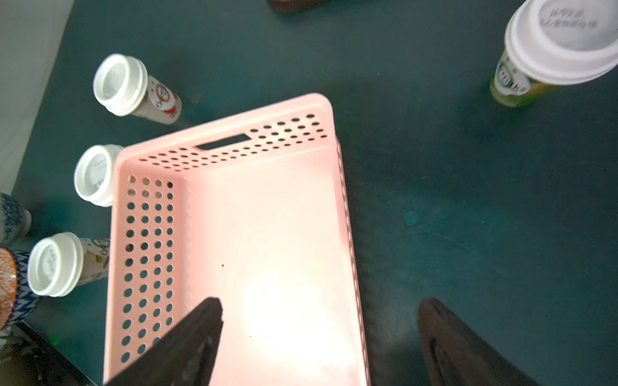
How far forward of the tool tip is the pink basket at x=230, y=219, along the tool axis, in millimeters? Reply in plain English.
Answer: Measured along the approach axis, the fingertips are short of the pink basket at x=230, y=219 by 182mm.
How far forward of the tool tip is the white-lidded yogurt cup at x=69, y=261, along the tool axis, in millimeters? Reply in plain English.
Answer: Measured along the approach axis, the fingertips are short of the white-lidded yogurt cup at x=69, y=261 by 135mm.
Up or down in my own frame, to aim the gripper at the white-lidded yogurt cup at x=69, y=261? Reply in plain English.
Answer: To aim directly at the white-lidded yogurt cup at x=69, y=261, the end effector must shift, in its own frame, down.
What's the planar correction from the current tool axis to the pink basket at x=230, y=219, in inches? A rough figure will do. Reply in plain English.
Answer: To center the pink basket at x=230, y=219 on the tool axis, the gripper moves 5in left and 3in down.
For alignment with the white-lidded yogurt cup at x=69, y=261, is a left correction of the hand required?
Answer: Yes.
